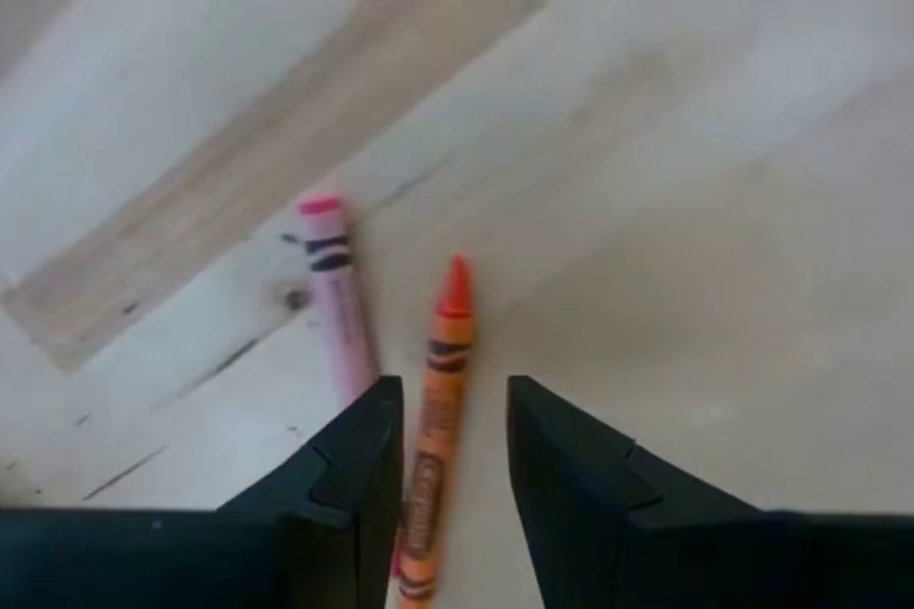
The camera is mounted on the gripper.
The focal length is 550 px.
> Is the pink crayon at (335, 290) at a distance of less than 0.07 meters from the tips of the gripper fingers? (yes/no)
Yes
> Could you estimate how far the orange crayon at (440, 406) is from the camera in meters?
About 0.117 meters
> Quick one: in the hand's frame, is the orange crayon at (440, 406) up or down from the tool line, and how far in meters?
Down 0.004 meters
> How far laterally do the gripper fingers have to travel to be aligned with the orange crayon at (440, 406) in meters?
Left 0.003 meters
